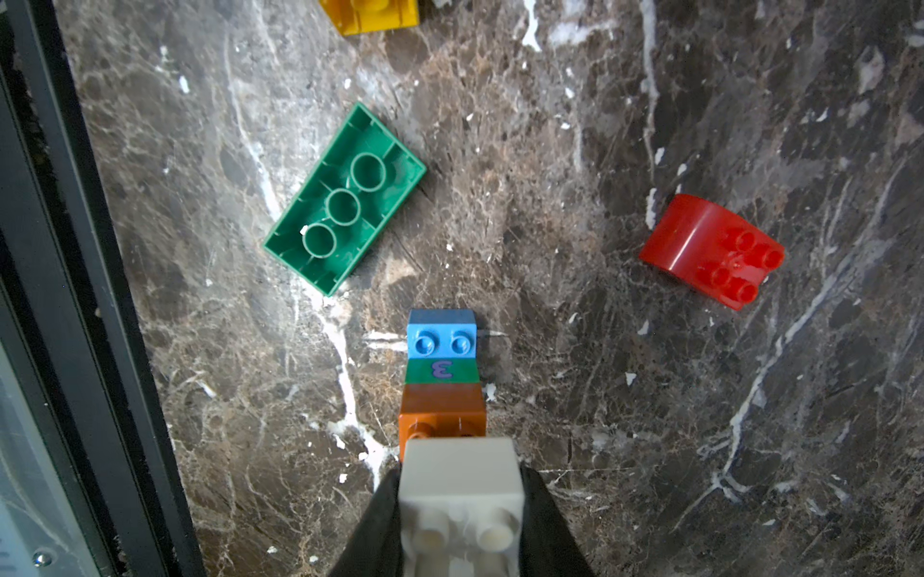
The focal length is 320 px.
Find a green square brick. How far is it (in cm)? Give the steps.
Location: (367, 173)
Edges: (293, 269), (392, 135)
Span in the image = sqrt((392 - 293)**2 + (269 - 135)**2) = 167 px
Actual span ~ 6.4 cm
Distance = focal length * actual span / span in the image = 320 * 6.4 / 167 = 12.3 cm
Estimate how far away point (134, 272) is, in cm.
15.0
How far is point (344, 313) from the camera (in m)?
0.162
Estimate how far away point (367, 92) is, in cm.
13.3
